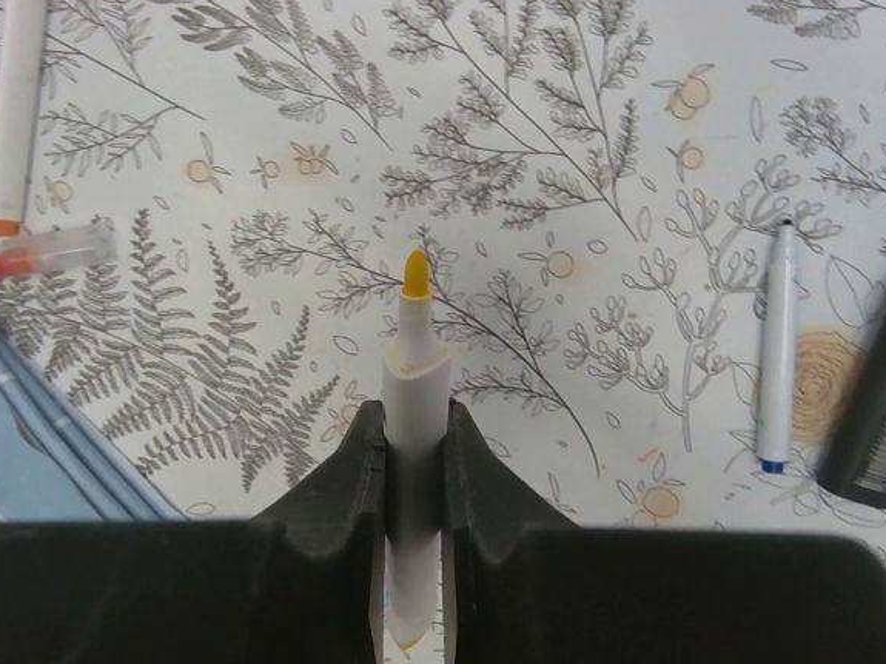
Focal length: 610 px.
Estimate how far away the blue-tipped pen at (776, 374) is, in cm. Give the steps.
Actual size ≈ 8.5 cm
Edge pixels: (772, 473), (783, 221)
Size in pixels = √((783 − 772)² + (473 − 221)²) = 252 px
Depth = focal length × actual size ÷ size in pixels = 610 × 8.5 ÷ 252 = 20.6 cm
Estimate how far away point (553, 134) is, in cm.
20.3
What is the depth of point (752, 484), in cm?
21.4
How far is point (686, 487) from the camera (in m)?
0.217
